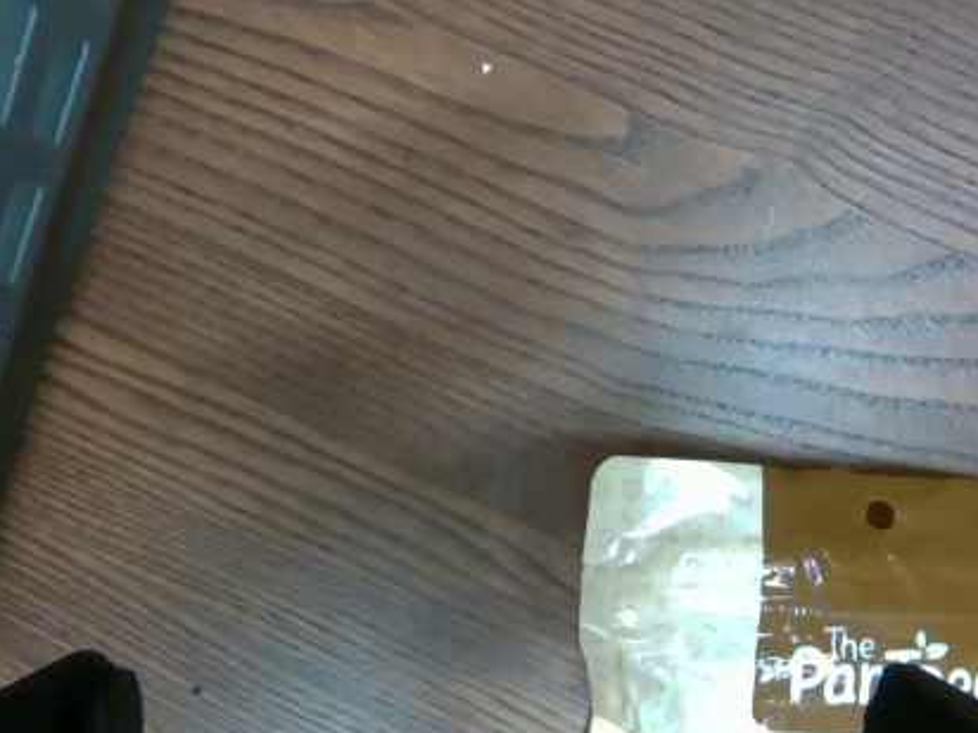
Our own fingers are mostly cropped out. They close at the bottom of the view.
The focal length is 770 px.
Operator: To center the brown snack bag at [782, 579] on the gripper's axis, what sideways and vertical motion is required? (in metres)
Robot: Right by 0.073 m, down by 0.046 m
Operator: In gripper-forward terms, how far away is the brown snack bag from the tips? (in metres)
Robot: Approximately 0.084 m
